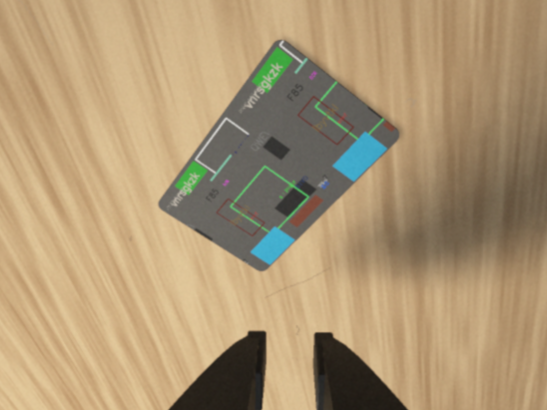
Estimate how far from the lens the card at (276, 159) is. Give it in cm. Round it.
18 cm

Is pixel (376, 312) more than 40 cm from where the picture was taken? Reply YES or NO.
NO

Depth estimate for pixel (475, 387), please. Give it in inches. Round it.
9 in

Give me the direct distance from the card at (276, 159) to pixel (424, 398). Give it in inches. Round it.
6 in

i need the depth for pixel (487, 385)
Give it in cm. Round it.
23 cm

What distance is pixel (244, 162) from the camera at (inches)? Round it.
7 in

